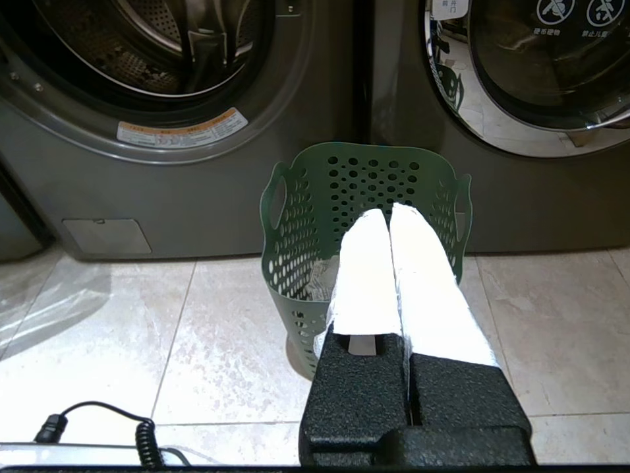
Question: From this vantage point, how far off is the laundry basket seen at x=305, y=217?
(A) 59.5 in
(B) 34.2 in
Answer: B

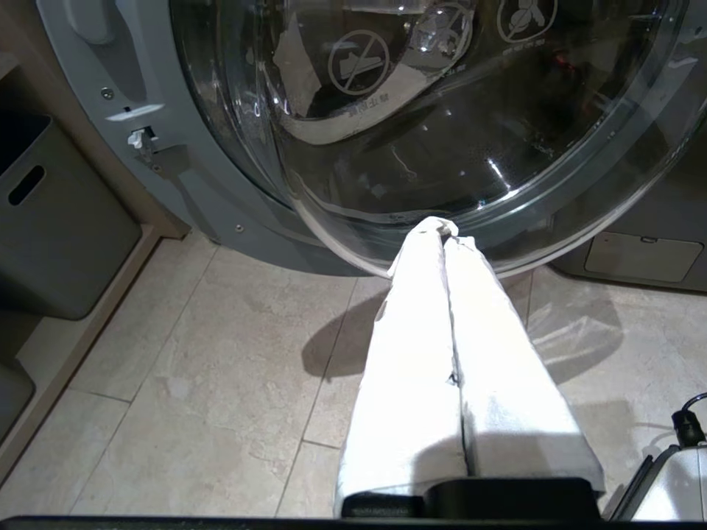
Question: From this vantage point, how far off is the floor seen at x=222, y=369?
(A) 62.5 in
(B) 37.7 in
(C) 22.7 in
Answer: B

